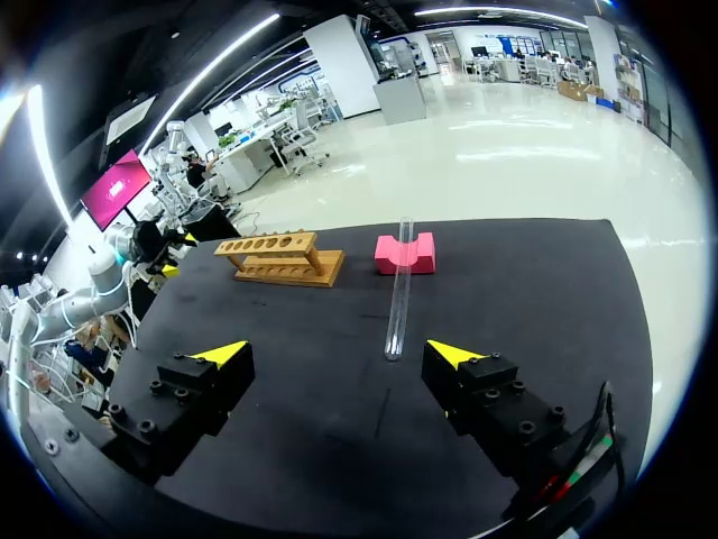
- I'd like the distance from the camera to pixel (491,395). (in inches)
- About 2.2 inches
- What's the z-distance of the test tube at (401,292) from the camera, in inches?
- About 12.0 inches
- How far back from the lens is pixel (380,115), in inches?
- About 160.2 inches
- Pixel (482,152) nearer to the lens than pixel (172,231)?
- No
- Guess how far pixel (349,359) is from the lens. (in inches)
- About 10.6 inches
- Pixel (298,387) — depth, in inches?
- About 10.4 inches
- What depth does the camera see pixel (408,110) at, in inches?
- About 120.8 inches
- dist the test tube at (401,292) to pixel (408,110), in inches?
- About 148.8 inches
